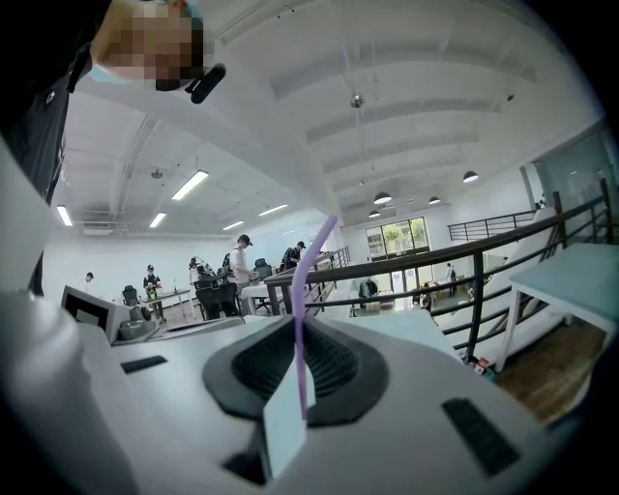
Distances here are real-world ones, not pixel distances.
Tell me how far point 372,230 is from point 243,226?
17.431 feet

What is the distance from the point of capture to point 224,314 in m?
1.738

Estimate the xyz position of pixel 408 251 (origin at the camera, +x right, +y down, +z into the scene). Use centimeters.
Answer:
(415.6, 19.6, 497.1)

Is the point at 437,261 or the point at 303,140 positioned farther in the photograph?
the point at 303,140

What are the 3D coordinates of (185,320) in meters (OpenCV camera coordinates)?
(-3.105, 1.957, 3.006)

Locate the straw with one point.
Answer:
[300,320]

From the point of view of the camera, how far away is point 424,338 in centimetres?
40.6

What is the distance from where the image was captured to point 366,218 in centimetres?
570.1

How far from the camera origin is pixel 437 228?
4602 millimetres

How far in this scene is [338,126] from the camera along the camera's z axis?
2516mm

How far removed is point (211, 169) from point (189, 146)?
3.080ft

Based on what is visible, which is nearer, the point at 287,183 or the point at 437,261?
the point at 437,261

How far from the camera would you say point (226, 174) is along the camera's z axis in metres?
3.352

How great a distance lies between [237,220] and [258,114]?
5186mm

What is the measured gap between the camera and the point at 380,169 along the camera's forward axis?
4.301 m

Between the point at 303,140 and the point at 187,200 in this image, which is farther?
the point at 187,200

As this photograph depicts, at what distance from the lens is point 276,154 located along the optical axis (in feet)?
4.669

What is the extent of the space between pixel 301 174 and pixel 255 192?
3148mm
